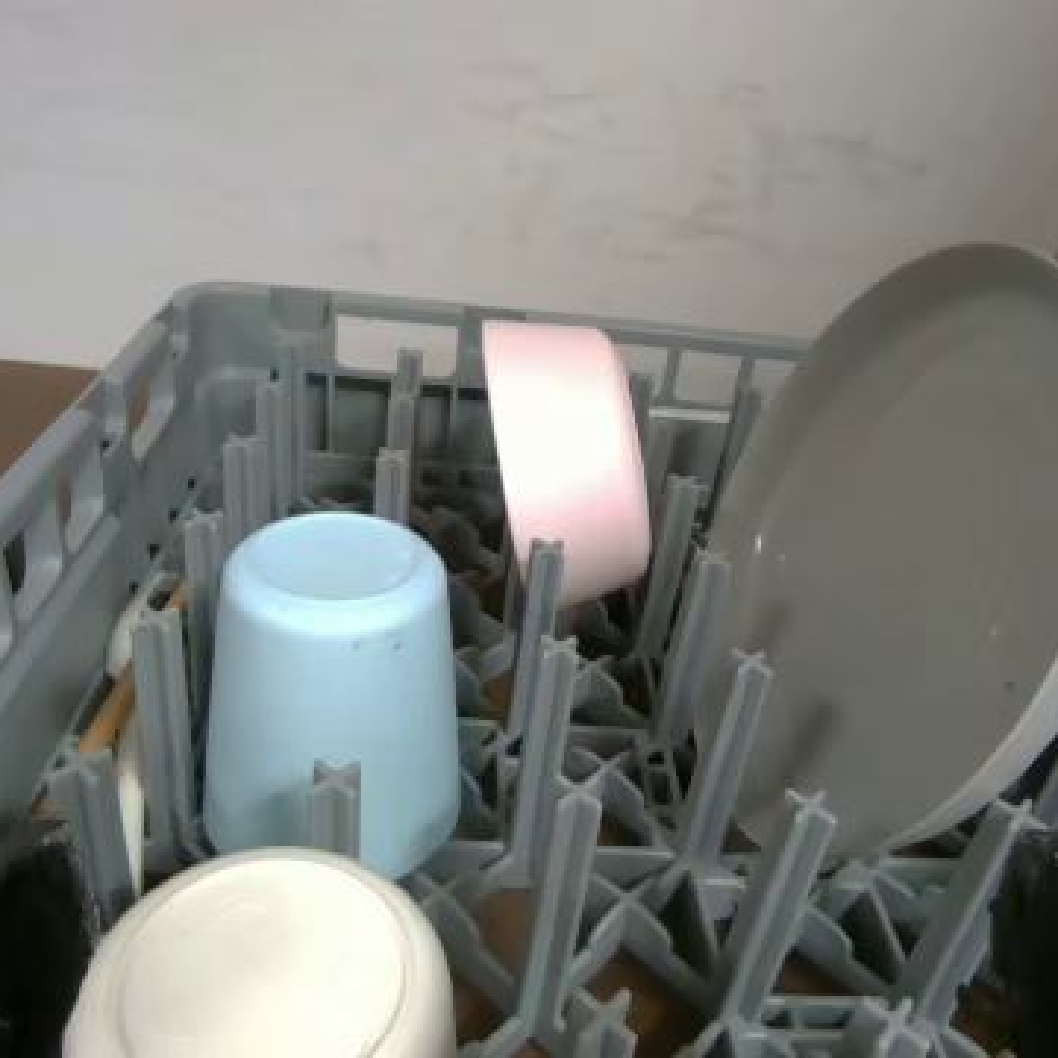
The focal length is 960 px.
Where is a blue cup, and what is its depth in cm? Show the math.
Pixel: (330, 674)
Opposite edges: (212, 689), (452, 699)
Size in the image = √((452 − 212)² + (699 − 689)²) = 240 px
Physical size ≈ 6.2 cm
Depth = focal length × physical size / size in the image = 960 × 6.2 / 240 = 24.8 cm
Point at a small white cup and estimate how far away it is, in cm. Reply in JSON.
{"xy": [271, 959], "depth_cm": 14.6}
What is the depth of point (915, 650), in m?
0.28
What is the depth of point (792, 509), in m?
0.35
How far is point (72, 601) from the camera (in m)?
0.31
